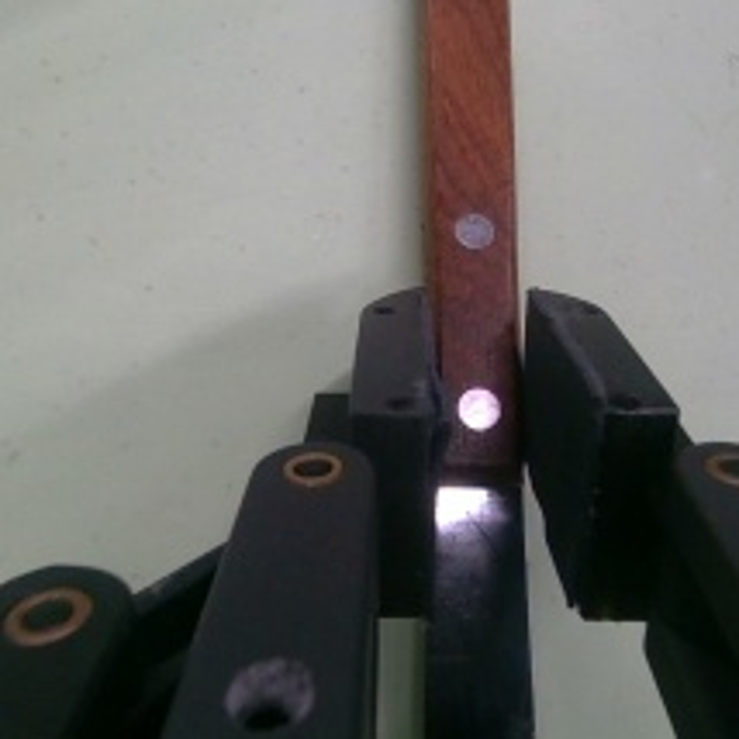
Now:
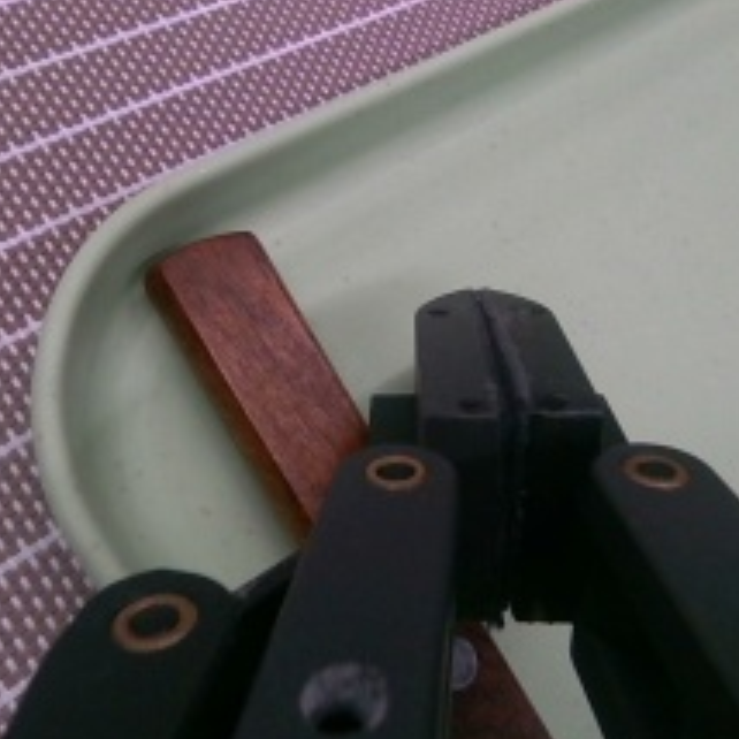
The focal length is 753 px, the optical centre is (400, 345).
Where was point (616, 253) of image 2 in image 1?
[212, 98]
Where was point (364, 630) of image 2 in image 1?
on the gripper
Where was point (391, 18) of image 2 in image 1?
out of view
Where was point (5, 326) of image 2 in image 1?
out of view
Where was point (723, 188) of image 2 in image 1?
[366, 34]
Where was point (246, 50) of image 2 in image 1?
out of view
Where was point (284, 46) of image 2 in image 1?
out of view
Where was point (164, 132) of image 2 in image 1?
out of view
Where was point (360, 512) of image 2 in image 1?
on the gripper
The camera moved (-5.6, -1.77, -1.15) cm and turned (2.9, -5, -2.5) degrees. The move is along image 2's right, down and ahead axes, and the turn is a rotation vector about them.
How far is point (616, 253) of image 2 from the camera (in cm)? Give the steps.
Match in image 1: (212, 98)
Lens distortion: small
With the camera's turn undone = (212, 98) rotated by (-2.9, 5, 2.5) degrees = (292, 137)
Shift in x = 292 - 616 = -324 px
Pixels from centre = 292 - 400 = -108 px
Depth = (focal length × move right - pixels from centre × move ahead) / shift = (753 × (-5.6) - (-108) × (-1.15)) / (-324) = (-4216.8 - 124.2) / (-324) = -4341 / (-324) = 13.4 cm
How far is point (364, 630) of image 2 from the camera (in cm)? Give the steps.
Match in image 1: it moves with the camera, so can't triangulate
Estimated depth ≈ 5.4 cm
